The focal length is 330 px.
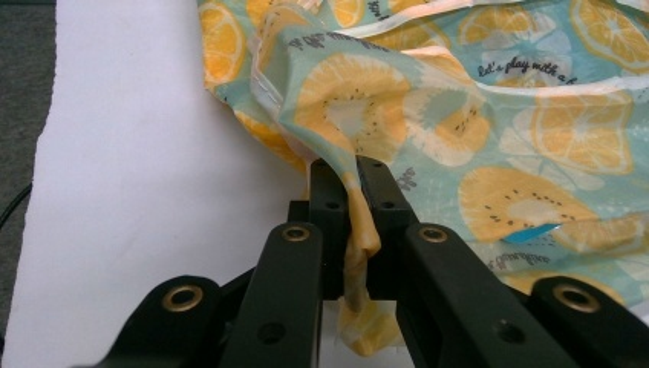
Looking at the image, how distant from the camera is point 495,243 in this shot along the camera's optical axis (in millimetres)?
124

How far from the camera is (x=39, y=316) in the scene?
0.110 metres

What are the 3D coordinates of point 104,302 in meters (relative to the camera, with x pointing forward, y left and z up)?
(0.115, 0.076, -0.041)

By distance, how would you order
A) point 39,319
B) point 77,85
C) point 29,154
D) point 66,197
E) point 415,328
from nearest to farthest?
point 415,328
point 39,319
point 66,197
point 77,85
point 29,154

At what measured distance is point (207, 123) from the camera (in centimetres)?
15.6

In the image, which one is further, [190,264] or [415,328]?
[190,264]

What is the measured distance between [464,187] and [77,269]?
0.151m

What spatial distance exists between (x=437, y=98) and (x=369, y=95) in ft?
0.114

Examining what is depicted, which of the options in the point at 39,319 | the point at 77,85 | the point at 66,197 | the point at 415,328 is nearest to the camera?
the point at 415,328

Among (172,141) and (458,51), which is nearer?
(172,141)

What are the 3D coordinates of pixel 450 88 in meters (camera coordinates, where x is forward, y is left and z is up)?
(0.131, -0.050, 0.038)

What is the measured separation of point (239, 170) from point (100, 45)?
103 millimetres

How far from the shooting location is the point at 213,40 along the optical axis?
152mm

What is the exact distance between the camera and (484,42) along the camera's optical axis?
17.3cm

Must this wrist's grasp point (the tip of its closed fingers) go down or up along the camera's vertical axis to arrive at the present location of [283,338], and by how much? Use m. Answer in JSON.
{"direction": "down", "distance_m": 0.021}

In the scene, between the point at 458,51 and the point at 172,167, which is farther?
the point at 458,51

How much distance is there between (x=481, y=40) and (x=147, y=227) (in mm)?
183

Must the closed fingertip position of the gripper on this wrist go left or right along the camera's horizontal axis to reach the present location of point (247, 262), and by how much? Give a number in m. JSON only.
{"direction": "left", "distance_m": 0.040}

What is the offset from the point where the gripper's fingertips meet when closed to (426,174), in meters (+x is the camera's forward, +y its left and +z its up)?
(0.023, -0.032, 0.006)

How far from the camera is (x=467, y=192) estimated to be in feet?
0.449

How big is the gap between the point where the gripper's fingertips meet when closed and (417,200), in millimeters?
32

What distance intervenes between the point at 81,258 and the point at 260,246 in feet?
0.211

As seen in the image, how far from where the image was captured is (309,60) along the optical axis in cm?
10.1

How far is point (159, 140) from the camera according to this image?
0.484ft

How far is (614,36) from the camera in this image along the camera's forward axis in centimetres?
16.9

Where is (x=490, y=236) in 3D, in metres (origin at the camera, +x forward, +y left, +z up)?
(0.124, -0.062, -0.020)
